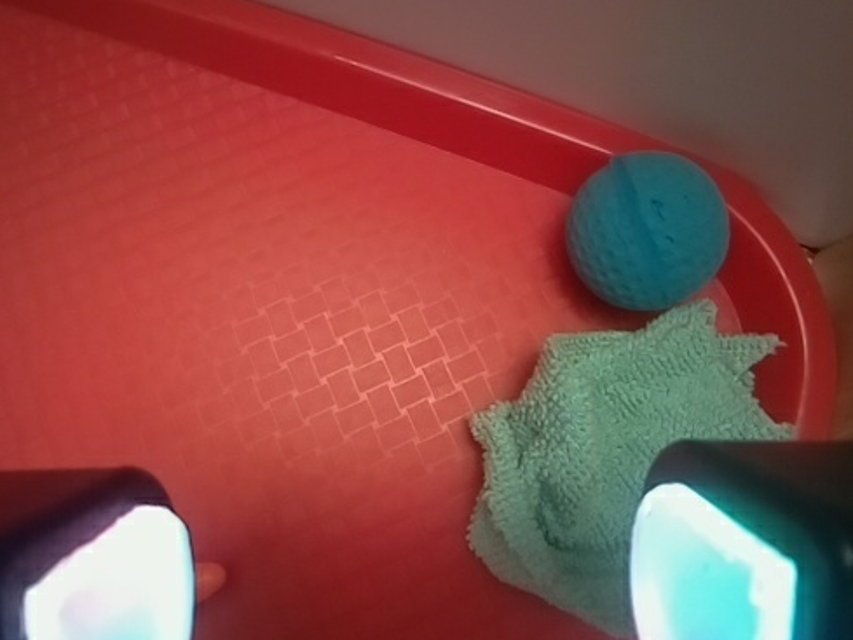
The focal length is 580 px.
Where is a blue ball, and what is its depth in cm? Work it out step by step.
Location: (646, 229)
Edge pixels: (567, 232), (730, 232)
Size in pixels = 730 - 567 = 163 px
Real size ~ 3.7 cm
Depth = focal length * real size / size in pixels = 580 * 3.7 / 163 = 13.2 cm
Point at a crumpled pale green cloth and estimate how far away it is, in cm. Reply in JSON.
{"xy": [614, 456], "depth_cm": 13.0}
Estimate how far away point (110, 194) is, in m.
0.166
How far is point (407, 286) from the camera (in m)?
0.163
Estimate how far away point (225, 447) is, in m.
0.151
